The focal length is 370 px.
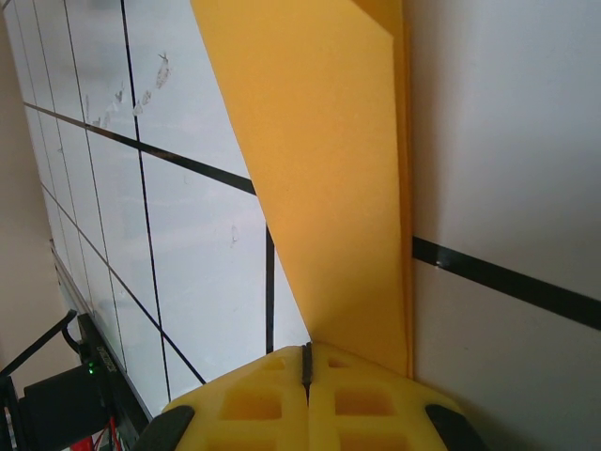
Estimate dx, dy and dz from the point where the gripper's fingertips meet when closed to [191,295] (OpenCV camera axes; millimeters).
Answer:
(-48, -6, 65)

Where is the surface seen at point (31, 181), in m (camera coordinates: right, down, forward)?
(-0.371, -0.066, 0.507)

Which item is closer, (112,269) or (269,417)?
(269,417)

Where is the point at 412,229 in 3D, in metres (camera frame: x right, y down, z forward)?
(0.020, 0.000, 0.067)

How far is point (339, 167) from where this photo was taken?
0.07 m

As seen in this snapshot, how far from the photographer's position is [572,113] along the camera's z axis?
0.05 meters

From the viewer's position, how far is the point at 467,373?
65 mm

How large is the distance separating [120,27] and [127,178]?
0.07 m

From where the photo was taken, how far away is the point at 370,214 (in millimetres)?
67

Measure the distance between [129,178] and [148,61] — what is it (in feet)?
0.23

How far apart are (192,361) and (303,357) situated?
0.372 ft

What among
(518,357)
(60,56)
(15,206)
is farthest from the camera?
(15,206)

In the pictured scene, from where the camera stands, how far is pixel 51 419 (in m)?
0.30

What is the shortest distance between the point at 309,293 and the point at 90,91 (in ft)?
0.65

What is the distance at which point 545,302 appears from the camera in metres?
0.05

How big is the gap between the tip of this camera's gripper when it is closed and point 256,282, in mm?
31

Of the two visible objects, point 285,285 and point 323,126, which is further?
point 285,285

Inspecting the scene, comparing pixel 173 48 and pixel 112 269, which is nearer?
pixel 173 48

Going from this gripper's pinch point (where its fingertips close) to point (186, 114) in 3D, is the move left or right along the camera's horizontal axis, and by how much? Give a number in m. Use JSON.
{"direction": "left", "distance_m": 0.041}

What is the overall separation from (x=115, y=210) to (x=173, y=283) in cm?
8.1

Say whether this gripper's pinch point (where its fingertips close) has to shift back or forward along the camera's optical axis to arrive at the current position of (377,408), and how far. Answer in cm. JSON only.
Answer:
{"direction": "back", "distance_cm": 2.2}

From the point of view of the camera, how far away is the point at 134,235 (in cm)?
20.4

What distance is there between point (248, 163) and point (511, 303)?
0.204 feet

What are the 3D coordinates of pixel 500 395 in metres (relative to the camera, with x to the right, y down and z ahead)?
(0.033, 0.027, 0.061)

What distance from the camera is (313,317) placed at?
0.09m

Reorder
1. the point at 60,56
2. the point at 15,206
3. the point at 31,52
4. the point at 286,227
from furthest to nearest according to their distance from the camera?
the point at 15,206
the point at 31,52
the point at 60,56
the point at 286,227

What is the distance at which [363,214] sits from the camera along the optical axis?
0.224ft
